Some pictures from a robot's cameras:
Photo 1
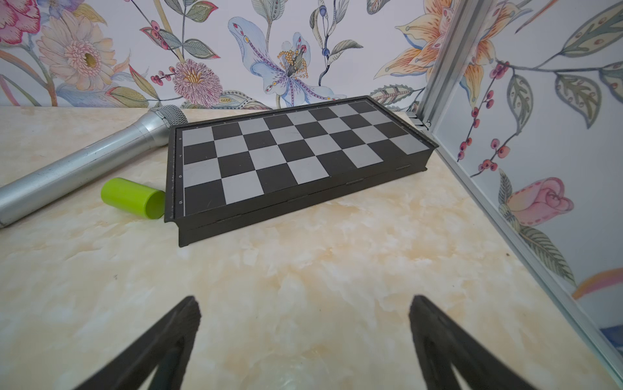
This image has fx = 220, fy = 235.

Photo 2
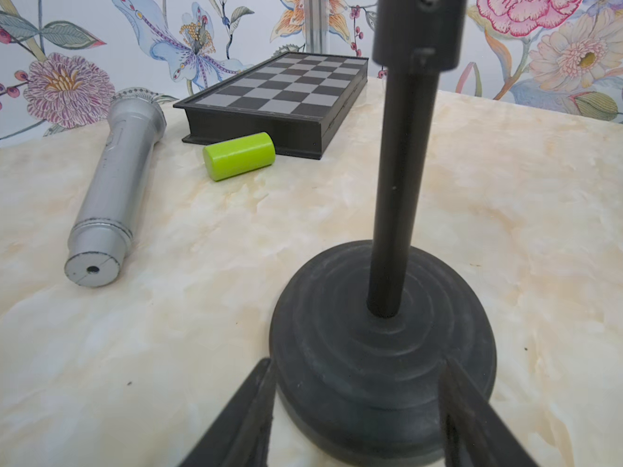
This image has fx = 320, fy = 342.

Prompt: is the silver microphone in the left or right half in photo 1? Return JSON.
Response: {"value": "left"}

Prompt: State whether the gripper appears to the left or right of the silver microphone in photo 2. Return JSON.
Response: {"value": "right"}

